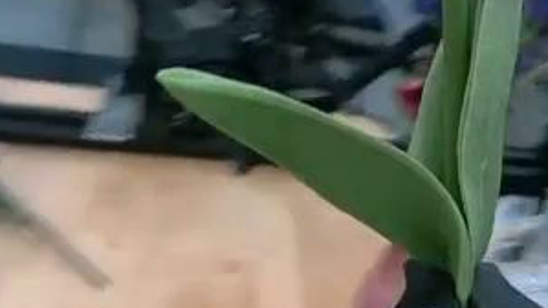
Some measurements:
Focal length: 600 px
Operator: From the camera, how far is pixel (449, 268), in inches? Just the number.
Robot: 3.8
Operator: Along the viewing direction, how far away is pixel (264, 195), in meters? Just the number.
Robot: 0.824
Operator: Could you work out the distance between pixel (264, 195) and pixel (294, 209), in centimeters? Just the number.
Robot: 4.8
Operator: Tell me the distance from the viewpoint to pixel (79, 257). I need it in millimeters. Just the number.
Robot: 670
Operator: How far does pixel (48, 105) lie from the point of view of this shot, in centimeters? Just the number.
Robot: 92.0
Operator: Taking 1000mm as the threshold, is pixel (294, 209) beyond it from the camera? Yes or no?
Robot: no
